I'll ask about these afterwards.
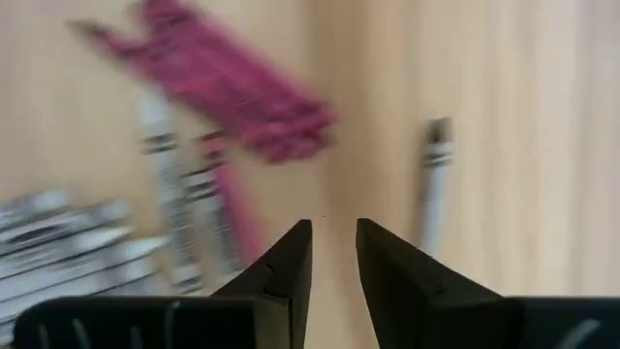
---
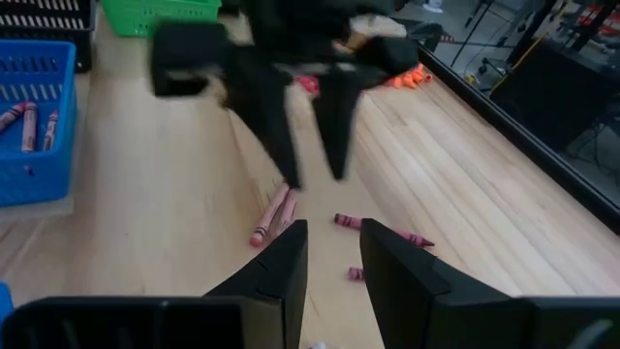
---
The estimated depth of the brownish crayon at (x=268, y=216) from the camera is 26.4cm.
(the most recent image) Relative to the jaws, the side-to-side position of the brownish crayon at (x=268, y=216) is 4.5cm to the left.
